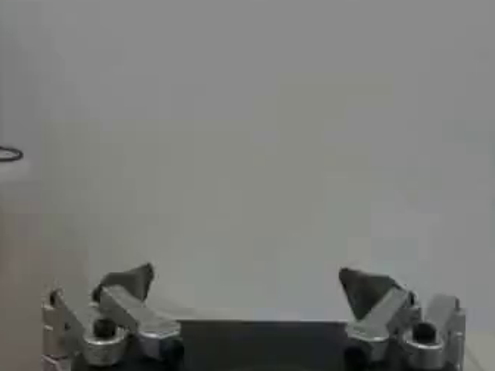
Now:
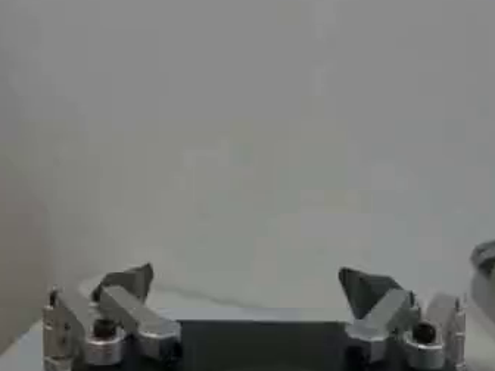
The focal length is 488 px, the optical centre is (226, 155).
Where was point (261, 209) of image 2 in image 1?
[294, 238]
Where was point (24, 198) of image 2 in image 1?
[61, 226]
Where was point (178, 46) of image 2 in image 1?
[212, 79]
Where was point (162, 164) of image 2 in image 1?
[196, 193]
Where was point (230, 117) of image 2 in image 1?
[263, 147]
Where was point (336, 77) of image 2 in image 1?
[368, 108]
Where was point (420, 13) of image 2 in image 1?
[451, 45]
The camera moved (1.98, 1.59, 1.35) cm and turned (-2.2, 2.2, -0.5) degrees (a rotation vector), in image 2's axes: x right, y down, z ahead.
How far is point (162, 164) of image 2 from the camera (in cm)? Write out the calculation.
Match in image 1: (196, 193)
Lens distortion: small
Without the rotation = (196, 193) rotated by (2.2, -2.2, 0.5) degrees = (177, 174)
Parallax in x = 177 - 162 = 15 px
Pixels from centre = 177 - 226 = -49 px
Depth = (focal length * move right - pixels from centre * move ahead) / parallax = (488 * 1.98 - (-49) * 1.35) / 15 = (966.24 - (-66.15)) / 15 = 1032.39 / 15 = 68.8 cm
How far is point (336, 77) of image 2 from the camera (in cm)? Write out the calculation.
Match in image 1: (368, 108)
Lens distortion: small
Without the rotation = (368, 108) rotated by (2.2, -2.2, 0.5) degrees = (349, 91)
Parallax in y = 91 - 77 = 14 px
Pixels from centre = 91 - 155 = -64 px
Depth = (focal length * move down - pixels from centre * move ahead) / parallax = (488 * 1.59 - (-64) * 1.35) / 14 = (775.92 - (-86.4)) / 14 = 862.32 / 14 = 61.6 cm
